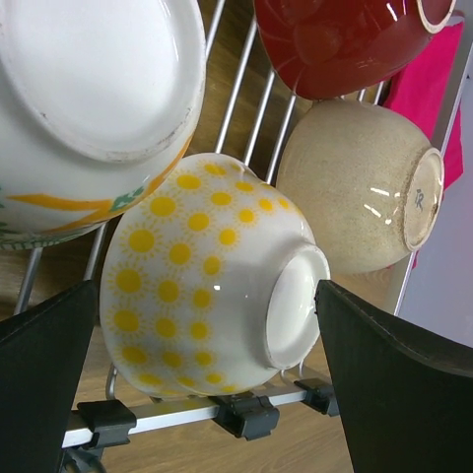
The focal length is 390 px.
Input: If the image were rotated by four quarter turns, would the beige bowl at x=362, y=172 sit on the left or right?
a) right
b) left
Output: a) right
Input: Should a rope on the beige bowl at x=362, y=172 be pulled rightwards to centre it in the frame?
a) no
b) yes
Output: a) no
